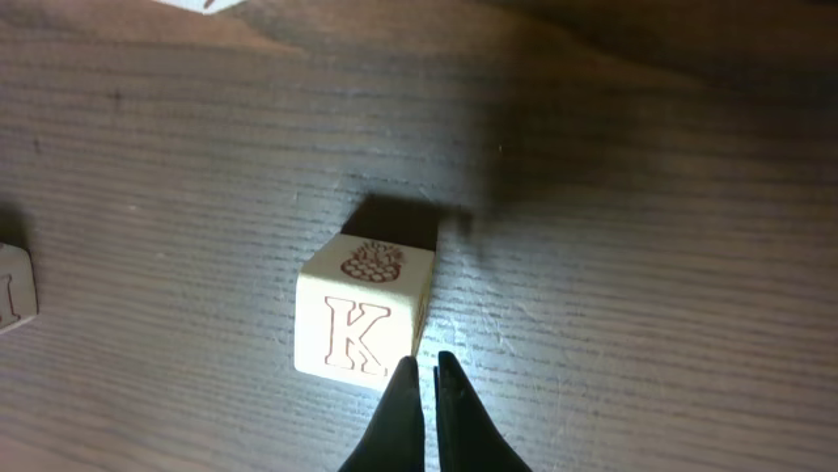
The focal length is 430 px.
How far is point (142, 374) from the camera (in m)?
0.16
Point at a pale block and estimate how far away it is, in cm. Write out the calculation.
Pixel: (364, 277)
Edge pixels: (345, 381), (372, 240)
Size in the image = √((372 − 345)² + (381 − 240)²) = 144 px
Actual size ≈ 3.9 cm
Depth = focal length × actual size ÷ size in the image = 430 × 3.9 ÷ 144 = 11.6 cm
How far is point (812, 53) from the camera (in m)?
0.10
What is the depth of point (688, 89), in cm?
10.3
